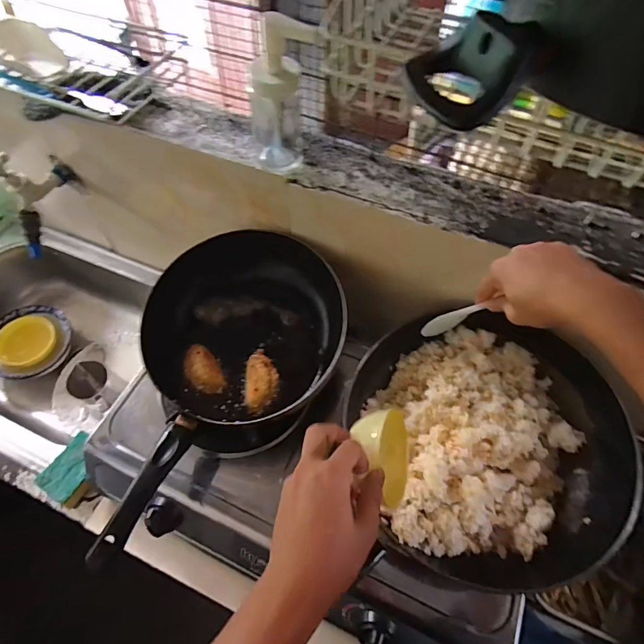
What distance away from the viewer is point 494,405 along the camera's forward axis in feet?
1.666

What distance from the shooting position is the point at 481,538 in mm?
468

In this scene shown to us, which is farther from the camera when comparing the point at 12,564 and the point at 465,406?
the point at 12,564

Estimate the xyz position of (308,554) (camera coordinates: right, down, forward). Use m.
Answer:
(-0.010, 0.165, 0.295)

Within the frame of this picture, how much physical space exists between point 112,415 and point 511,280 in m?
0.563

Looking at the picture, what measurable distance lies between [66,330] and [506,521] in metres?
0.912

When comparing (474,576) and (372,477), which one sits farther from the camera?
(474,576)

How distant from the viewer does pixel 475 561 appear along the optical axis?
46.6cm

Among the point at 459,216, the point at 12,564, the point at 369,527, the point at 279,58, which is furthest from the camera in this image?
the point at 12,564

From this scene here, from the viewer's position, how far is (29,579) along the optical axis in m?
1.222

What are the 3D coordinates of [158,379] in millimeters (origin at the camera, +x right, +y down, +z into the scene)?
(-212, 74, 535)

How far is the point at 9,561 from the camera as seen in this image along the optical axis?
121.4 cm

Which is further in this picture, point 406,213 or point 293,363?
point 293,363

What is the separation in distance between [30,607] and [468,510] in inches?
54.70

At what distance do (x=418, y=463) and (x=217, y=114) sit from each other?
0.548 m

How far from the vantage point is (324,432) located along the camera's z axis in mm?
378

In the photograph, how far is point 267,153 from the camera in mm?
549

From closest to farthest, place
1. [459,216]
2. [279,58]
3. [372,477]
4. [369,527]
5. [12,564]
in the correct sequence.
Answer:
[369,527] < [372,477] < [279,58] < [459,216] < [12,564]

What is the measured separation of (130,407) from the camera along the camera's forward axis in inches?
24.12

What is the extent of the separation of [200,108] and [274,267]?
0.254 metres

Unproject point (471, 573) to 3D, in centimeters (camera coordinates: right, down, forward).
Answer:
(16.4, 27.7, 45.9)

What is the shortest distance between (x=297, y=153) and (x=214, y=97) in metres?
0.148

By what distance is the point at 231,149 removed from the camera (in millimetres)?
553
